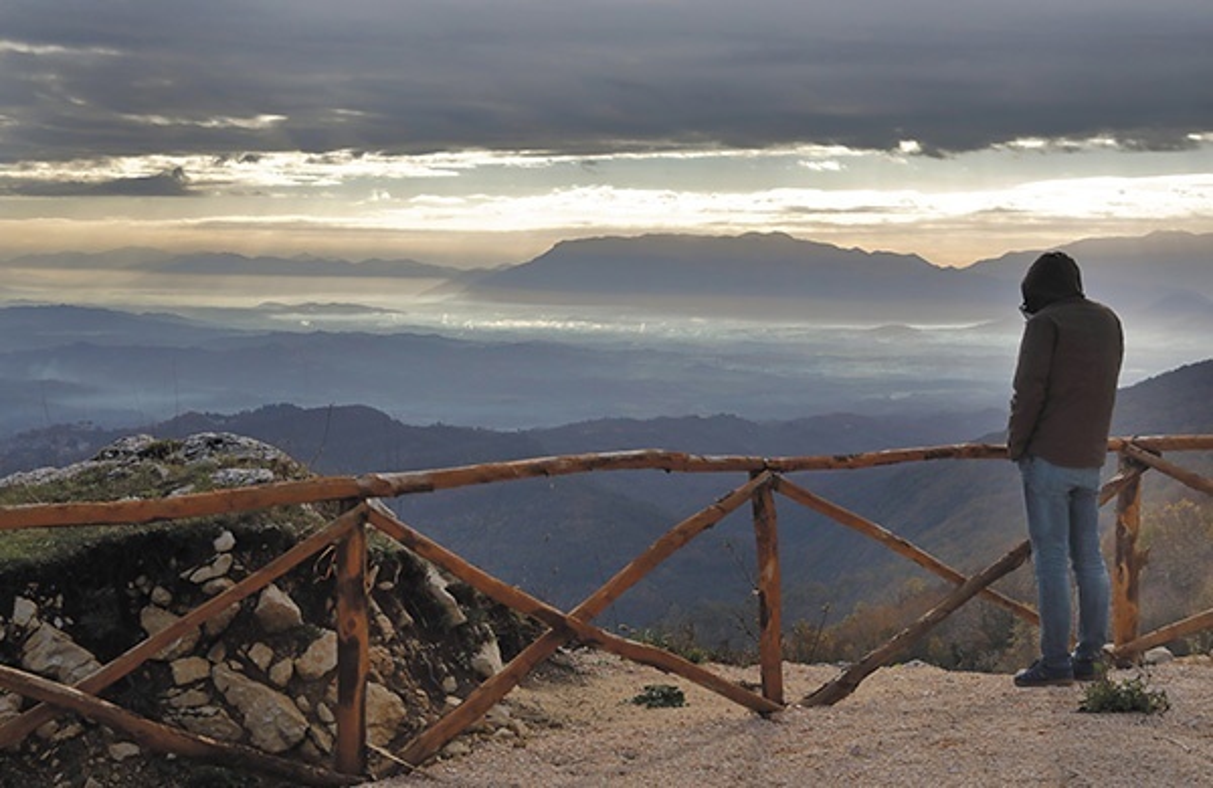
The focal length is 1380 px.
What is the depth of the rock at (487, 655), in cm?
901.6
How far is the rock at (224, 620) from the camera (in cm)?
769.5
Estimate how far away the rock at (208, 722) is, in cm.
739.8
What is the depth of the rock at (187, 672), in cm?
754.3
